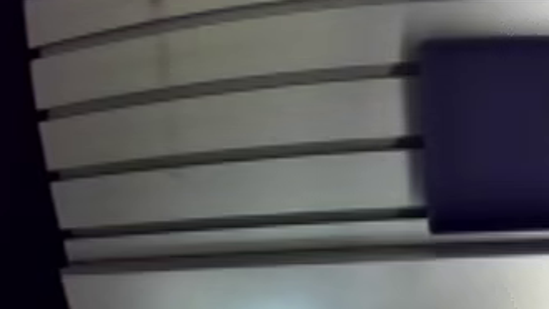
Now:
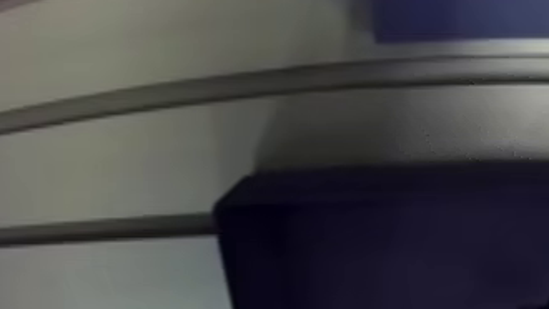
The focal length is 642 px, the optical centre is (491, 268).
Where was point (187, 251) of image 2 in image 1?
[378, 88]
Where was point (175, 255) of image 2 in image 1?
[366, 90]
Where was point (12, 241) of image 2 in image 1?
[237, 90]
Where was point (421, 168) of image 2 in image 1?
[519, 37]
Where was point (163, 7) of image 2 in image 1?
out of view
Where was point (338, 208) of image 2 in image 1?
[472, 60]
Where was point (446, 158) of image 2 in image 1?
[531, 35]
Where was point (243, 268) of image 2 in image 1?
[424, 83]
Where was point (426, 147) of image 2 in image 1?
[520, 28]
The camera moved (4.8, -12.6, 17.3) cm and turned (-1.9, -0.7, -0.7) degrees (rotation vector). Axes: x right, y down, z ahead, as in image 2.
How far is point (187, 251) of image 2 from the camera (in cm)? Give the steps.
Match in image 1: (378, 88)
Lens distortion: too large to triangulate
Estimated depth ~ 22.7 cm
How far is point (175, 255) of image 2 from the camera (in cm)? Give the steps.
Match in image 1: (366, 90)
Lens distortion: too large to triangulate
Estimated depth ~ 22.8 cm
